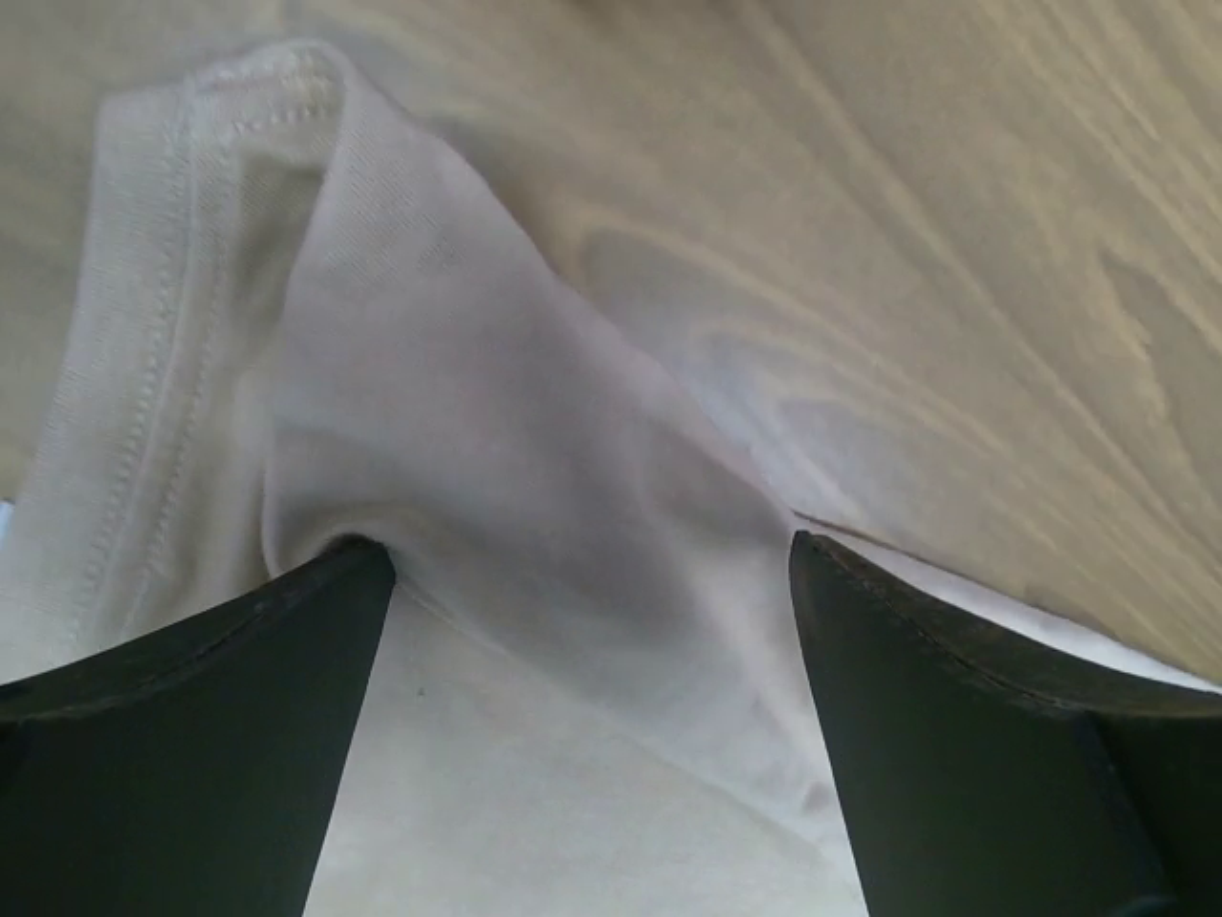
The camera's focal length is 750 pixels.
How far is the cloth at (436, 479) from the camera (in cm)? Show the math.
Actual size ≈ 14.2 cm
Edges: (29, 479), (758, 479)
Size in pixels = 758 - 29 = 729 px
Distance from the camera = focal length · actual size / size in pixels = 750 · 14.2 / 729 = 14.6 cm
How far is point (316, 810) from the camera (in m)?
0.117
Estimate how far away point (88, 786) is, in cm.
6.7
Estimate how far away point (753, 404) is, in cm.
16.6
